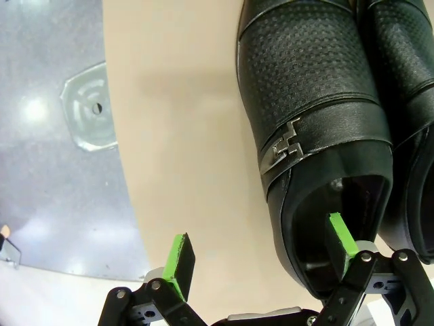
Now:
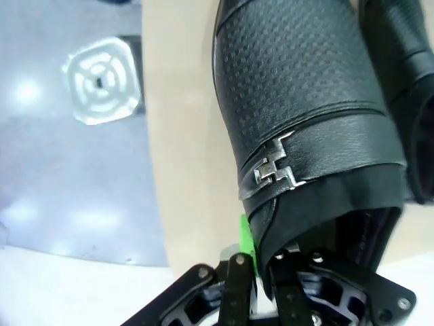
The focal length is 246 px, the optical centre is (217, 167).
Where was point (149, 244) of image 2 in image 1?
hidden
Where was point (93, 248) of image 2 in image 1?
[106, 267]
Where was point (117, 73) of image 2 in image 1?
hidden
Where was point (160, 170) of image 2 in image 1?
[142, 225]
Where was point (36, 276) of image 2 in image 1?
[51, 294]
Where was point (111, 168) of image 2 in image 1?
[119, 188]
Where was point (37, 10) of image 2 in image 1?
[33, 33]
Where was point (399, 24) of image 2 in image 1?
[405, 45]
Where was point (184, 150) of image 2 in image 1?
[164, 206]
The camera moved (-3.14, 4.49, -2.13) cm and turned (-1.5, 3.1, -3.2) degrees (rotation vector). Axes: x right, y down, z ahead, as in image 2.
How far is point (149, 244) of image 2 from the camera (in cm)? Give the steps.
Match in image 1: hidden, so can't triangulate
Estimated depth ≈ 143.4 cm
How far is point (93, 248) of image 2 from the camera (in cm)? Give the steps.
Match in image 1: (106, 267)
Lens distortion: too large to triangulate
Estimated depth ≈ 146.5 cm
